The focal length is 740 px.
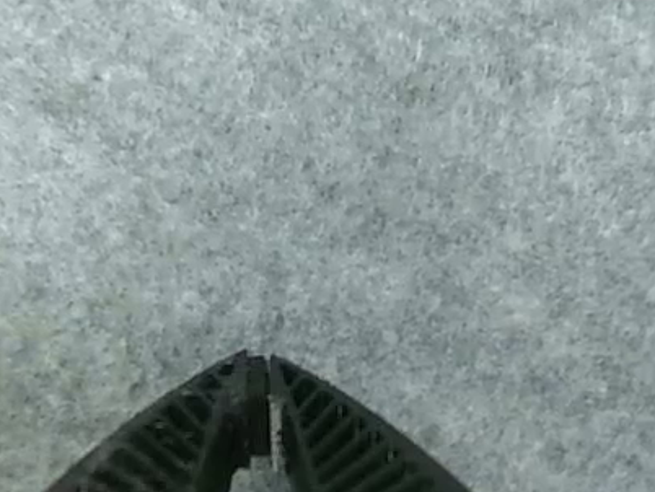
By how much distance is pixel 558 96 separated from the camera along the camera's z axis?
5.87 inches

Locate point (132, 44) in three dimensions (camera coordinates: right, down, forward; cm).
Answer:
(-3.7, -3.8, 14.2)

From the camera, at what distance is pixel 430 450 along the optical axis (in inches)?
5.65

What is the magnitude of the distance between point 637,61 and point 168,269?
0.101 m

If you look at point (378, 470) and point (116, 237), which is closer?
point (378, 470)

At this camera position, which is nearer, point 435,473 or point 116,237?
point 435,473

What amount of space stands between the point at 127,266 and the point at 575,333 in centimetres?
8.8

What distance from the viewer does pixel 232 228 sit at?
14.2 cm

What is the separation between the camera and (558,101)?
149mm

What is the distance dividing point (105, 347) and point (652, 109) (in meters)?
0.117

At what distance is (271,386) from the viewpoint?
0.128 meters

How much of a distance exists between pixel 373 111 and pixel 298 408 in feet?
0.195

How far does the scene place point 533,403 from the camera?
0.478ft

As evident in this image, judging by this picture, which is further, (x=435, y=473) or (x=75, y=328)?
(x=75, y=328)

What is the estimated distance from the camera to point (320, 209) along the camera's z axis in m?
0.144

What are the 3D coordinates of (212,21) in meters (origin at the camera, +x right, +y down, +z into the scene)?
(-0.022, -0.043, 0.143)

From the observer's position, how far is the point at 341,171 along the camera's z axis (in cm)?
14.4

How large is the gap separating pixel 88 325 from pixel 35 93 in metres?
0.045

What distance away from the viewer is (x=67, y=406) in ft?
0.450

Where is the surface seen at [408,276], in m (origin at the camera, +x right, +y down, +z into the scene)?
(0.016, 0.006, 0.145)

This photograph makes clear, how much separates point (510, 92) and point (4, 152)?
0.321ft
